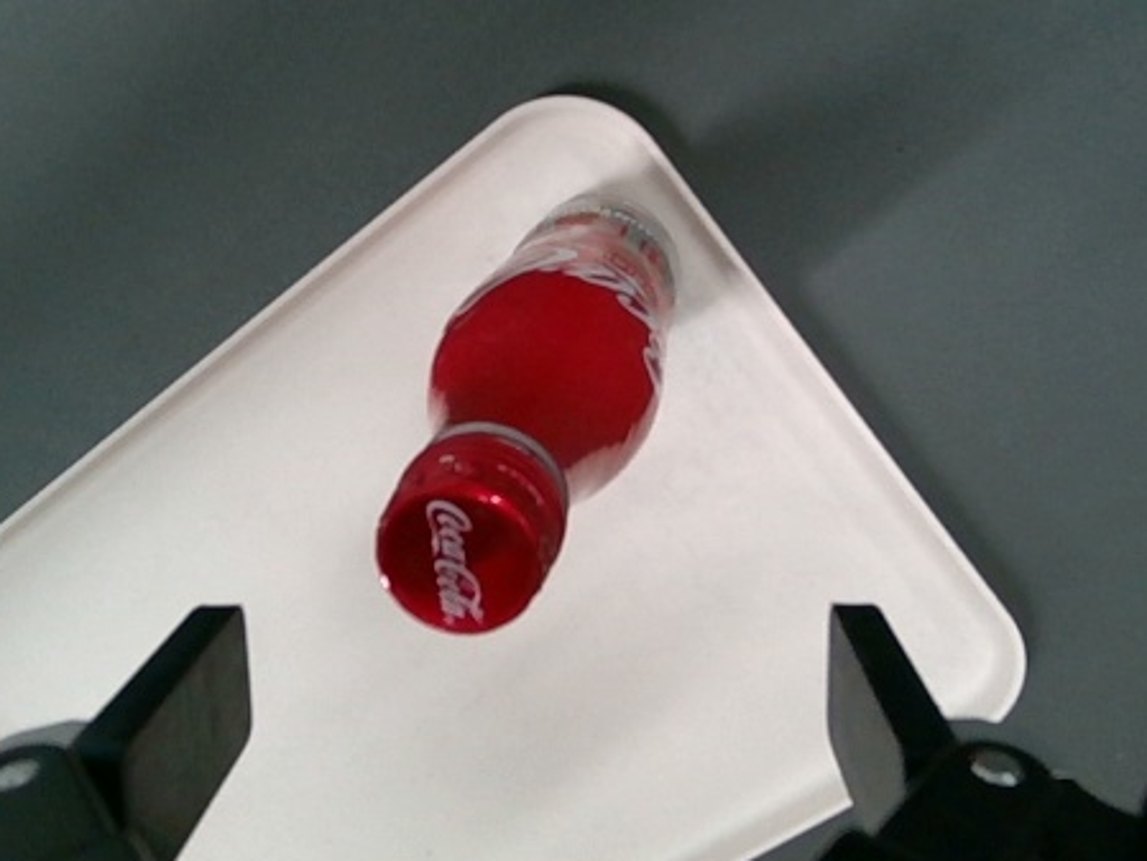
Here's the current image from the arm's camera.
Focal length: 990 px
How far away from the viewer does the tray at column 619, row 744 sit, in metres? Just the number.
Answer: 0.357
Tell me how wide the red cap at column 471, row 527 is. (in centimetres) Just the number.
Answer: 2.9
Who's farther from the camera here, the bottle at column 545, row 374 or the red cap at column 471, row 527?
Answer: bottle
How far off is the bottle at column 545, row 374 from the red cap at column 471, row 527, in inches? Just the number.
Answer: 1.8
